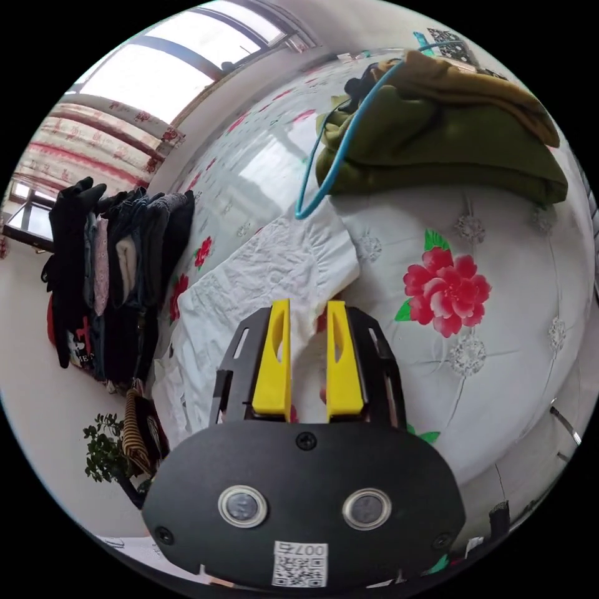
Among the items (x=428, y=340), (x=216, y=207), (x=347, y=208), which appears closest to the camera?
(x=428, y=340)

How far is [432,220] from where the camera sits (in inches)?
5.13

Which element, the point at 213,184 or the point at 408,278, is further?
the point at 213,184

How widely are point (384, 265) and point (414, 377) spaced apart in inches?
4.08

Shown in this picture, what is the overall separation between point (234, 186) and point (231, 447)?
20.03 inches

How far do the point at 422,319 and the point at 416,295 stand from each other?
2.2 centimetres

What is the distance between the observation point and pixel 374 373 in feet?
0.224

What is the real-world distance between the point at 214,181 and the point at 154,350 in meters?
0.666

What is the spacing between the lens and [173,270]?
0.487 meters

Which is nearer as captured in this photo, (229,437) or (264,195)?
(229,437)

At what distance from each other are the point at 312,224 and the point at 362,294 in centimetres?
10.6

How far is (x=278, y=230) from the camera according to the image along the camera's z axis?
0.761 ft

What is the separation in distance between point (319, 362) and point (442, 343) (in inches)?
4.54

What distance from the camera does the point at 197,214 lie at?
482mm

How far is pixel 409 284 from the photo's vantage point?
0.446 ft

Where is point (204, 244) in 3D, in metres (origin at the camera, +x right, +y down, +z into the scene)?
(-0.239, -0.148, 0.380)

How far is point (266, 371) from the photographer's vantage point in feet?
0.236

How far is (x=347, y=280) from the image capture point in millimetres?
154

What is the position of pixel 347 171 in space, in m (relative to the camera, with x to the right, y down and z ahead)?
(0.050, -0.144, 0.153)

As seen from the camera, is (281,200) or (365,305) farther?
(281,200)

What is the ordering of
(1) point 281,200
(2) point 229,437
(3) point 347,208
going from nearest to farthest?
1. (2) point 229,437
2. (3) point 347,208
3. (1) point 281,200

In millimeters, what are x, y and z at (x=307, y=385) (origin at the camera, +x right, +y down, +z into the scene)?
(7, 85, 171)

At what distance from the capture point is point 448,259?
0.119 metres
